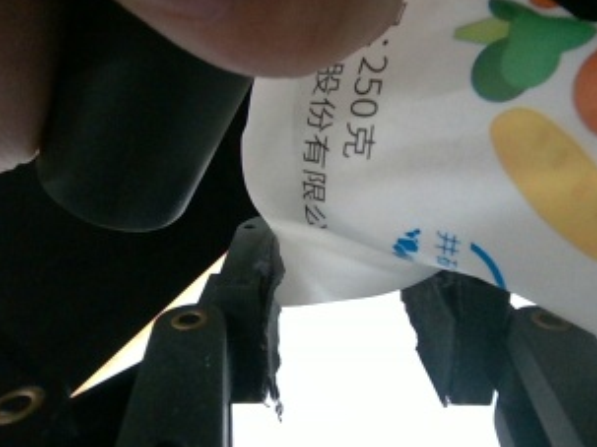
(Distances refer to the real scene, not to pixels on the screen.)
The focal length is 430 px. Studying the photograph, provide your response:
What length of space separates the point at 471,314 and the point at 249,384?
43 millimetres

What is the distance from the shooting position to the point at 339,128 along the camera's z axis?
2.83 inches

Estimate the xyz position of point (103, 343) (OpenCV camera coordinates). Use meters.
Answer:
(-0.412, 0.254, 0.907)

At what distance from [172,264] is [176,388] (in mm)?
975

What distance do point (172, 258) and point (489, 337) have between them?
981 mm

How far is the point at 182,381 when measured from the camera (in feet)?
0.199

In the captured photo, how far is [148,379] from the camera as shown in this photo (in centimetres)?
6.1

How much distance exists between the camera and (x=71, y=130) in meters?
0.078

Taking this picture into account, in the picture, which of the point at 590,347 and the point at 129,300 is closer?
the point at 590,347

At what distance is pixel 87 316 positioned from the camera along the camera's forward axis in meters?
0.911

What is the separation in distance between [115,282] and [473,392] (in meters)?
0.972

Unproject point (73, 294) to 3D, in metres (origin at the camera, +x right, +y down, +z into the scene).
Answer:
(-0.478, 0.151, 0.914)

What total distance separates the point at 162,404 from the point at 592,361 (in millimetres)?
63

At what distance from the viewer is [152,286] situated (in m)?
0.960

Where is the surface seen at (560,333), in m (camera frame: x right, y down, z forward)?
(0.043, 0.018, 0.069)

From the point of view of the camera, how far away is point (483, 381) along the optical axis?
80 mm

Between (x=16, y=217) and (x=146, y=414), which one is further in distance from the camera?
(x=16, y=217)

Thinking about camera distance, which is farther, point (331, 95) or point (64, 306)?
point (64, 306)

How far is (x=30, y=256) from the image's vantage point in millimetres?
895

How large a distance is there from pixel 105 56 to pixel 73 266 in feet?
3.228

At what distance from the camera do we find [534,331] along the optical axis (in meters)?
0.070
